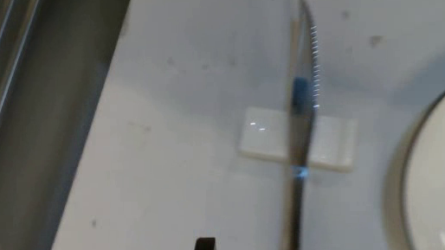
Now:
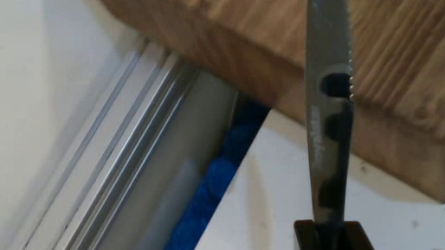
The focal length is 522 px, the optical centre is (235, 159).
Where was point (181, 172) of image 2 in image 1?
[84, 62]
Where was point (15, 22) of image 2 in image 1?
out of view
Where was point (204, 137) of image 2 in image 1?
[103, 17]
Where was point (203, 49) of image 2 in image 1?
out of view
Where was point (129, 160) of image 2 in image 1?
[1, 34]
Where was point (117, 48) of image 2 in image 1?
out of view
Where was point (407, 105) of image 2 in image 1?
out of view
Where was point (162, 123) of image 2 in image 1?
out of view
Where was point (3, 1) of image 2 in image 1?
out of view
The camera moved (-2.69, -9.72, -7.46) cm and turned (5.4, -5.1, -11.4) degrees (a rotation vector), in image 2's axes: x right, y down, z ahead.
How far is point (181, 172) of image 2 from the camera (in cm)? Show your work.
In image 1: (84, 62)
Lens distortion: small
Without the rotation = (84, 62) rotated by (-5.4, 5.1, 11.4) degrees = (151, 91)
Disparity in y = 91 − 172 = -81 px
Pixels from centre = 91 − 159 = -68 px
Depth = (focal length × move down − pixels from centre × move ahead) ÷ disparity = (522 × (-9.72) − (-68) × (-7.46)) ÷ (-81) = (-5073.84 − 507.28) ÷ (-81) = -5581.12 ÷ (-81) = 68.9 cm
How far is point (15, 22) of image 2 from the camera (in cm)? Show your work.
In image 1: out of view, so can't triangulate
Depth by eye ≈ 45.9 cm
